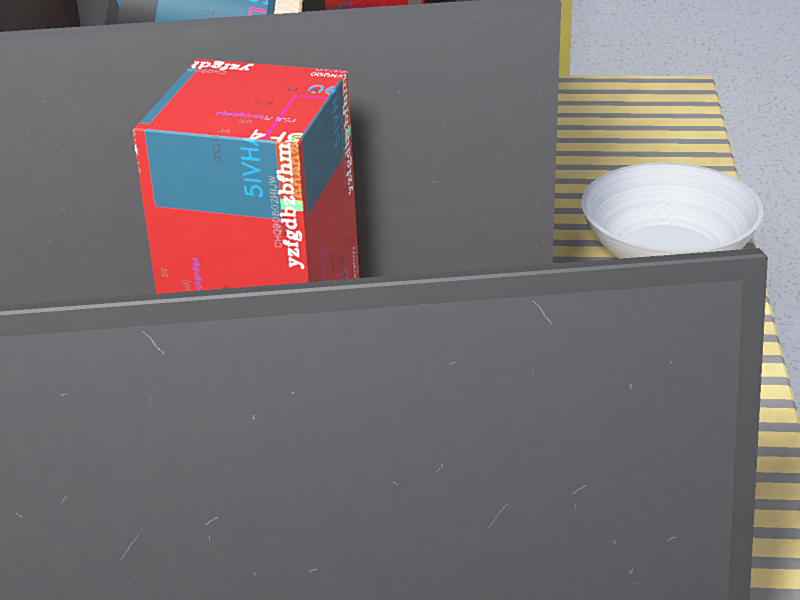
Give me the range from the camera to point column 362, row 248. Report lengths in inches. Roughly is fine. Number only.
30
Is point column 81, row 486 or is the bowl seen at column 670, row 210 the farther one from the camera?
bowl seen at column 670, row 210
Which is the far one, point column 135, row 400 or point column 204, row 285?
point column 204, row 285
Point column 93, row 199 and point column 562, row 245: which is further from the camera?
point column 562, row 245
